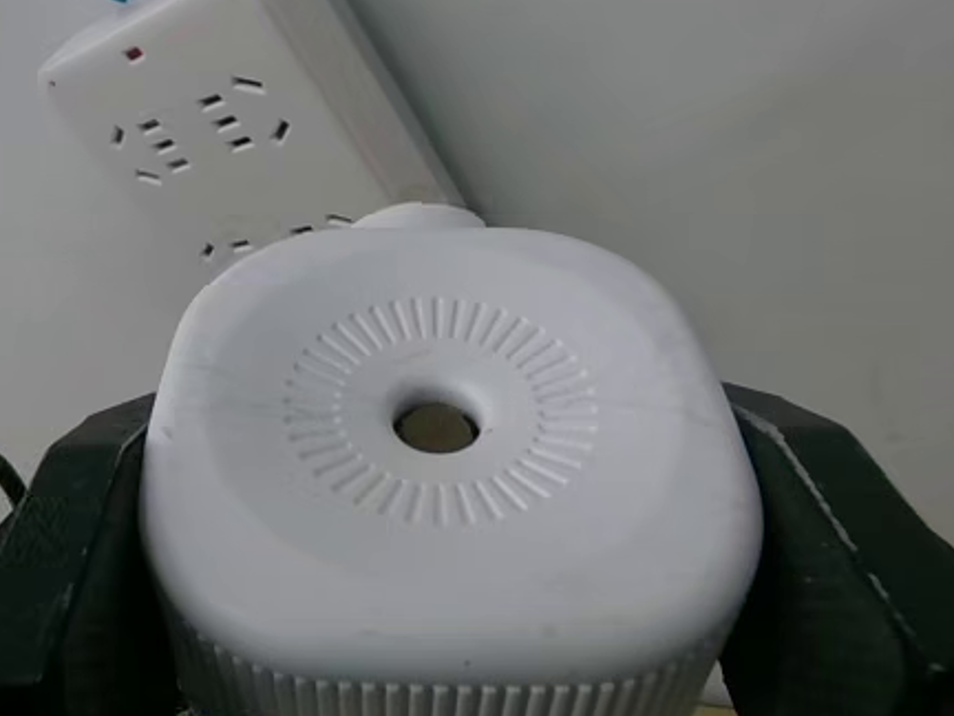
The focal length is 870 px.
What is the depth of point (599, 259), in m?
0.094
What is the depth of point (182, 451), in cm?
7.6
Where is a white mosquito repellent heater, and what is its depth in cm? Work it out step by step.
Location: (451, 498)
Endpoints: (166, 606), (746, 456)
Apparent span = √((746 − 166)² + (606 − 456)²) = 599 px
Real span ≈ 5.1 cm
Distance from the camera = focal length × real span ÷ apparent span = 870 × 5.1 ÷ 599 = 7.4 cm
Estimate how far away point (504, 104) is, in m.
0.226
